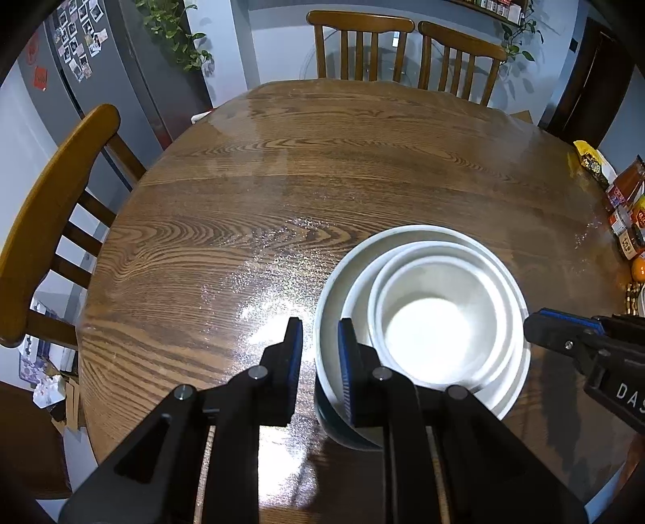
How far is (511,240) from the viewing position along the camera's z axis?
23.0 centimetres

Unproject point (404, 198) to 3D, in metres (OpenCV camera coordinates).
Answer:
(0.089, -0.072, 0.257)

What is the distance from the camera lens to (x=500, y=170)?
0.288 metres

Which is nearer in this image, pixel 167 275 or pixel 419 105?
pixel 167 275

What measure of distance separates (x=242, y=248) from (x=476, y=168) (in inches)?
12.84

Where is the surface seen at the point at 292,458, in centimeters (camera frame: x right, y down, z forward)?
(-2.4, 14.9, 14.5)

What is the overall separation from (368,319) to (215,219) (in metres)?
0.207

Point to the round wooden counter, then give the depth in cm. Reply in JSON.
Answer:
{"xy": [323, 169], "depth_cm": 28.0}

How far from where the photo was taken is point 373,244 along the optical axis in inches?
5.71

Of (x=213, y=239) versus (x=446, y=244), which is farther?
(x=213, y=239)

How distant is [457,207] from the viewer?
25.1cm

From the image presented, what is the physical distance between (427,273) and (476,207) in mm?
187

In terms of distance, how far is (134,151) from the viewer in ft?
2.628

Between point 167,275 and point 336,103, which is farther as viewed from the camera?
point 336,103

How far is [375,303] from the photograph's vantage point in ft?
0.389

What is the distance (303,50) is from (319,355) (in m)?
1.361

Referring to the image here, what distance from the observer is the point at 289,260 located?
0.735 feet

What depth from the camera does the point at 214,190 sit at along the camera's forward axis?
0.890ft
